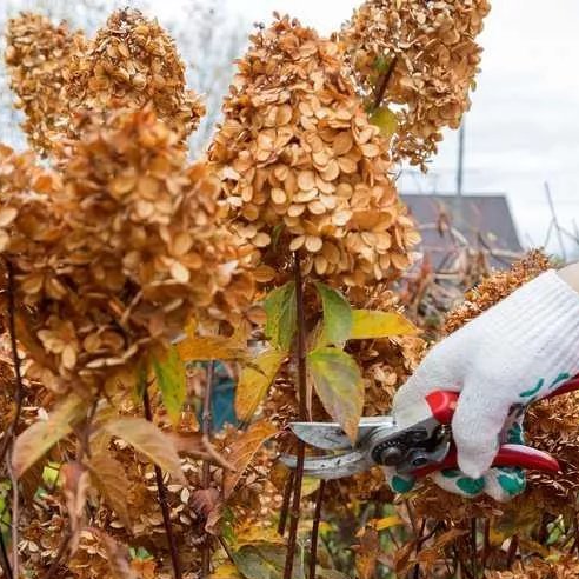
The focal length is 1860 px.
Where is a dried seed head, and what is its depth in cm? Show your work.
Pixel: (308, 167)
Endpoints: (260, 31), (357, 288)
Apparent size = sqrt((357 - 260)**2 + (288 - 31)**2) = 275 px
Real size ~ 15.9 cm
Distance from the camera = focal length * real size / apparent size = 1860 * 15.9 / 275 = 107.5 cm
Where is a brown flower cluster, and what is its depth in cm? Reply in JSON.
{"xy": [87, 246], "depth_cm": 94.2}
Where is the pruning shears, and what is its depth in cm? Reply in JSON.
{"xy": [417, 440], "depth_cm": 124.8}
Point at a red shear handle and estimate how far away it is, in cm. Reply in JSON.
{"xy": [451, 400], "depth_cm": 121.8}
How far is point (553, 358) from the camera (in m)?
1.215
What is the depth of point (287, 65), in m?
1.090
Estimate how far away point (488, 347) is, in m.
1.200
